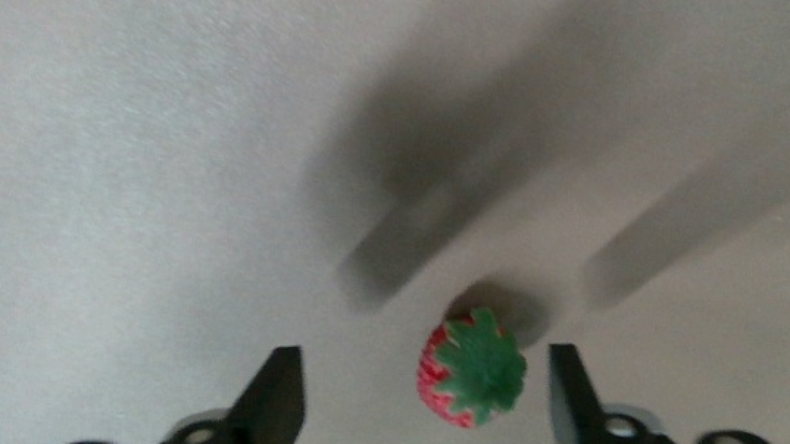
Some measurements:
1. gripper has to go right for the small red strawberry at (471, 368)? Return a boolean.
true
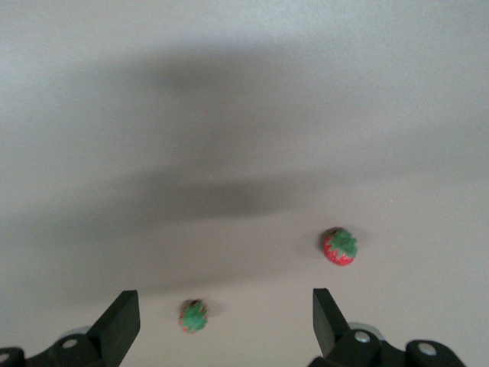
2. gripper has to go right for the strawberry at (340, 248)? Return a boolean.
true
